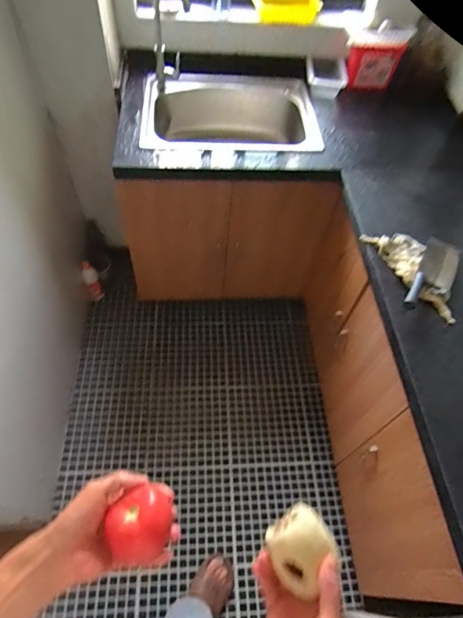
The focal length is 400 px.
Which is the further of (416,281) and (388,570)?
(388,570)

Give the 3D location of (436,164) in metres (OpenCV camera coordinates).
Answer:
(0.663, -0.467, 1.281)

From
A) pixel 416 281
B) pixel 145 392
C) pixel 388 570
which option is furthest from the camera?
pixel 145 392

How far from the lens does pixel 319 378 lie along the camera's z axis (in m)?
1.509

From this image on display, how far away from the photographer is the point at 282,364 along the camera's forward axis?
1.637m

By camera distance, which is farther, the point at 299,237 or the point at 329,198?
the point at 299,237

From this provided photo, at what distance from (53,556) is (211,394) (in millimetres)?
1134

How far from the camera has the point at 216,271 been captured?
4.982ft

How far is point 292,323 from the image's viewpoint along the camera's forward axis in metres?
1.706

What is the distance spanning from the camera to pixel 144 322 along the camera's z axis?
66.17 inches

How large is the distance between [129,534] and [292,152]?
3.435 feet

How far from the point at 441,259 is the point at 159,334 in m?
1.096

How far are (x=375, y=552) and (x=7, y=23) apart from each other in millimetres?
1642

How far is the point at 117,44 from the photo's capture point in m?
1.200

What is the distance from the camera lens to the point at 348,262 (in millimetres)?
1154

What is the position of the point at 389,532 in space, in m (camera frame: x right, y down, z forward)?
(0.383, 0.541, 0.979)

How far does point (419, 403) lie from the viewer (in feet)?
2.541

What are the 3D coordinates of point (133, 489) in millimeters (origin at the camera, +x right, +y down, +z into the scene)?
(-117, 215, 484)

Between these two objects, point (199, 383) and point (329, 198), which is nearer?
point (329, 198)

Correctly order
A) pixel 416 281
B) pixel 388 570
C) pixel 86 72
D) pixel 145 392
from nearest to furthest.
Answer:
1. pixel 416 281
2. pixel 388 570
3. pixel 86 72
4. pixel 145 392

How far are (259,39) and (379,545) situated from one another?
152.9 cm

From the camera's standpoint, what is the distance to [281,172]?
1139 mm

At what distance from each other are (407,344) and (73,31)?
1.150 meters
